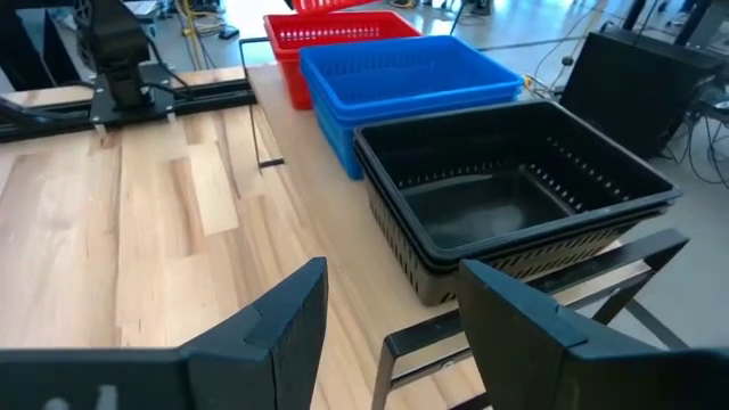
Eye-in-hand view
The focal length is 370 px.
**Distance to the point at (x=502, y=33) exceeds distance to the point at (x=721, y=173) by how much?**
around 171 cm

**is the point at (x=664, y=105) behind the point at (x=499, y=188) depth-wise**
yes

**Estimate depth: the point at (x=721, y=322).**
around 135 cm

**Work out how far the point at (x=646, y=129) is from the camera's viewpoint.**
around 197 cm

